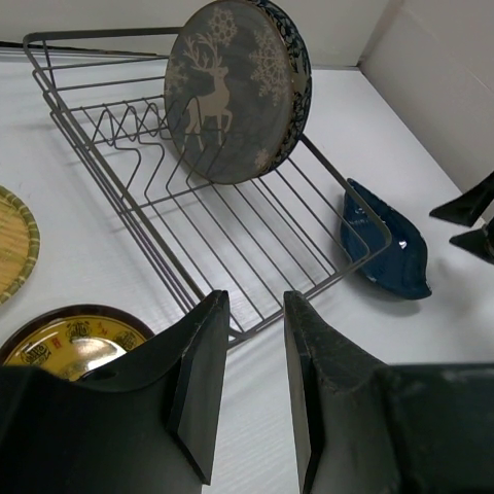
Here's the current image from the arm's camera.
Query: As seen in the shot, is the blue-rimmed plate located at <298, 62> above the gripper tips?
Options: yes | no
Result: yes
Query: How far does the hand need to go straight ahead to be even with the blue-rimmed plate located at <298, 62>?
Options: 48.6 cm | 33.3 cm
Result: 33.3 cm
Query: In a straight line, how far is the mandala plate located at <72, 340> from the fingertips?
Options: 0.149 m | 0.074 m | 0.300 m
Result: 0.300 m
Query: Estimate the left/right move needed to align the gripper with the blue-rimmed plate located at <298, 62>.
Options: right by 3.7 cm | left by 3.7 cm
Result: right by 3.7 cm
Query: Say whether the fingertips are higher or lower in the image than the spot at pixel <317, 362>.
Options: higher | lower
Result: higher
